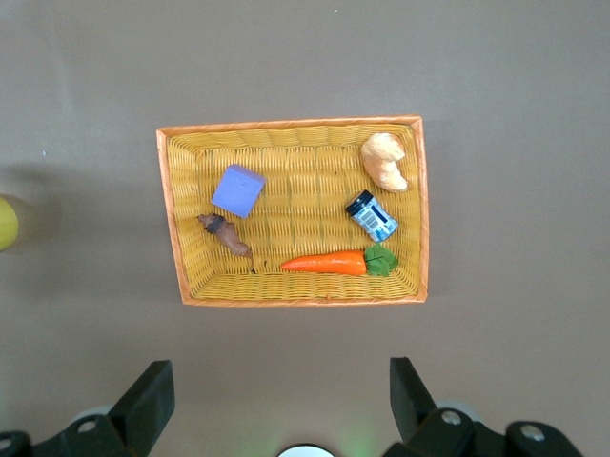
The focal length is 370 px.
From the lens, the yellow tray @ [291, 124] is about 0.53 meters away.
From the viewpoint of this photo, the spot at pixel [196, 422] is 0.70 meters away.
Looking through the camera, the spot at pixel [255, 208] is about 0.62 meters away.
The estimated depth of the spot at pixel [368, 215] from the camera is 0.57 meters.
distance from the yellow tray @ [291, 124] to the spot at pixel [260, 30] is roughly 0.17 meters
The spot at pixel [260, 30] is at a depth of 0.57 meters.
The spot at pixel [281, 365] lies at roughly 0.67 meters from the camera.
